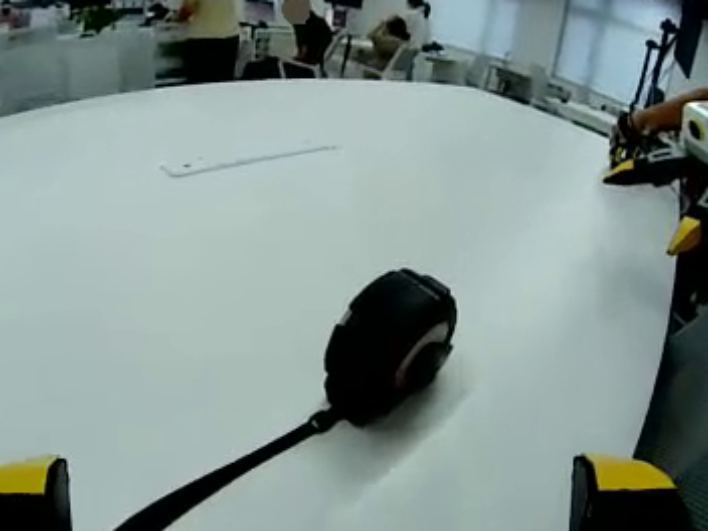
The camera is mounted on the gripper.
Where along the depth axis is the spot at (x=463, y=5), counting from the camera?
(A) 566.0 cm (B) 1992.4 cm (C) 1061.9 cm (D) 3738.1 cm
A
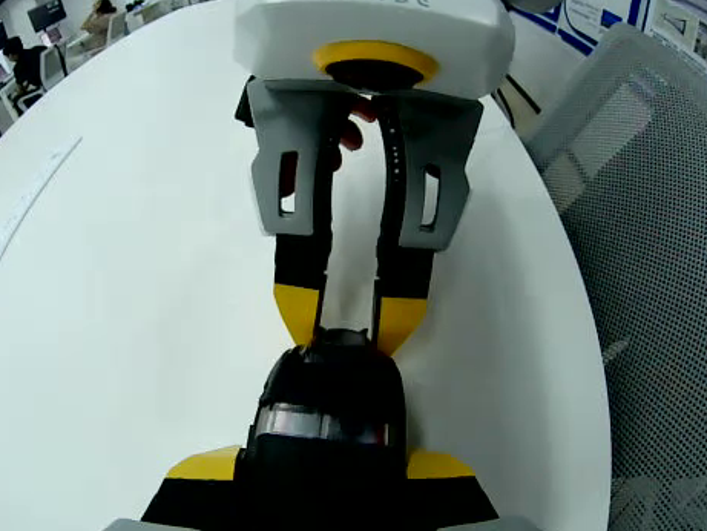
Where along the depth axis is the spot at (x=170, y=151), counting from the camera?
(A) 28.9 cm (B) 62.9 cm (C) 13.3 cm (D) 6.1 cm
A
